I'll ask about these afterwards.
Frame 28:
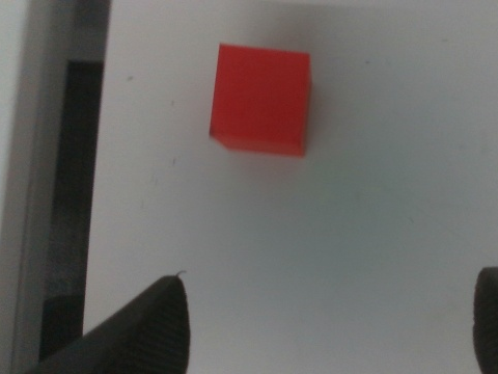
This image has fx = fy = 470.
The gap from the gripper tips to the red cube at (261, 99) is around 16 centimetres.
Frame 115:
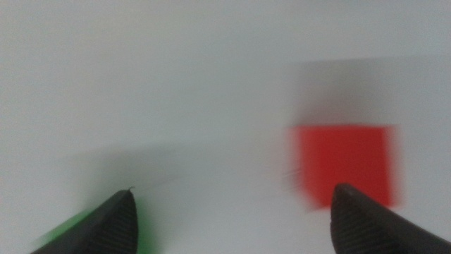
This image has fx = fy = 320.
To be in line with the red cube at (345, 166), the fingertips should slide 7 centimetres right.
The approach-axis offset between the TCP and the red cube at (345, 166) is 6 centimetres.
